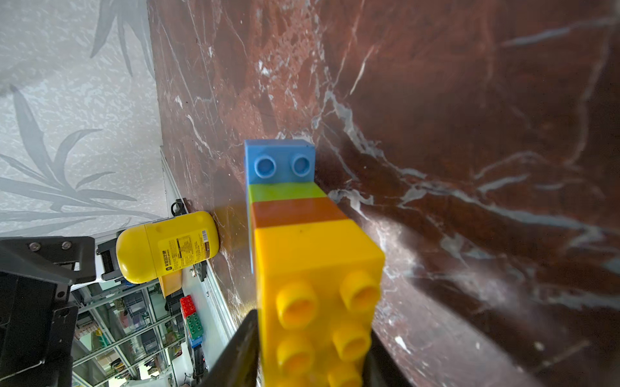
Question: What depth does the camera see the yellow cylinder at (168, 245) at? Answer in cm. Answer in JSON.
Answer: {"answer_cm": 29.4}

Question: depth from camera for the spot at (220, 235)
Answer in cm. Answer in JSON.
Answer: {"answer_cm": 33.3}

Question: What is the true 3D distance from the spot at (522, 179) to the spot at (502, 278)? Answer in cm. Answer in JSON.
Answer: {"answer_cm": 3.2}

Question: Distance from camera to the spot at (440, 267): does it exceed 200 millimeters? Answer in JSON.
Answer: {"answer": false}

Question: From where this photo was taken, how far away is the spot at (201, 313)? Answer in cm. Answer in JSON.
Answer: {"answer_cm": 60.6}

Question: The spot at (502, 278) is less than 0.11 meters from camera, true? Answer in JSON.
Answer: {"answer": true}

